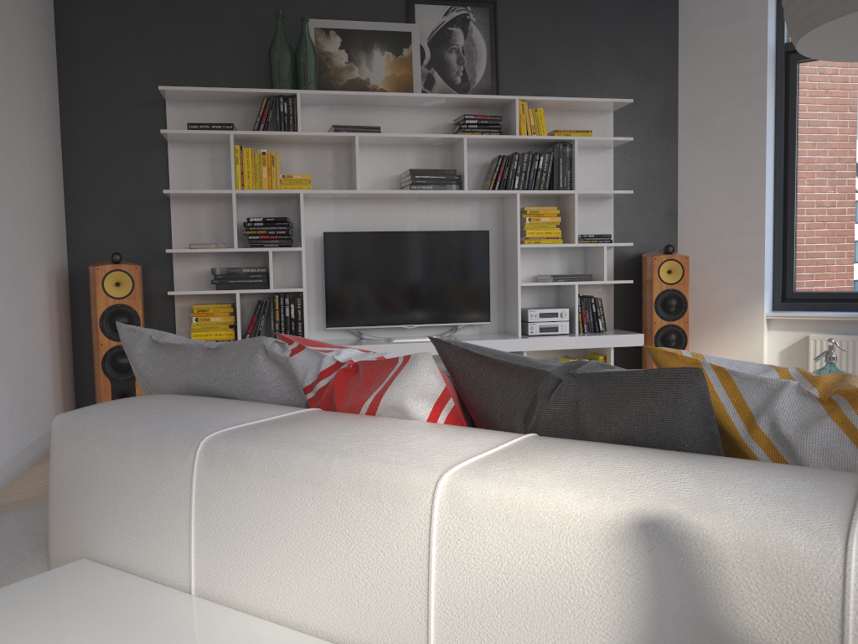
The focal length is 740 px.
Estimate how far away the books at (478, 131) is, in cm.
489.8
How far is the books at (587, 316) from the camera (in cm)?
509.4
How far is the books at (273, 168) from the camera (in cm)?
464.5
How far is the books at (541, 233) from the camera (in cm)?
503.8
